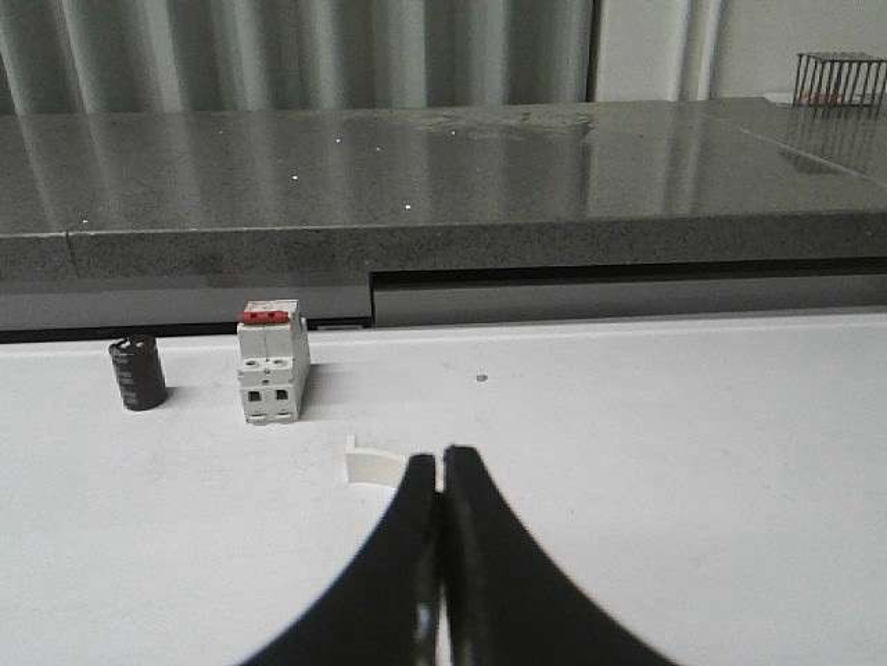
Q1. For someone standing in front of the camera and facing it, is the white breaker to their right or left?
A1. right

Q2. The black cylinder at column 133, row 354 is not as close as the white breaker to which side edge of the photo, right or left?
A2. right

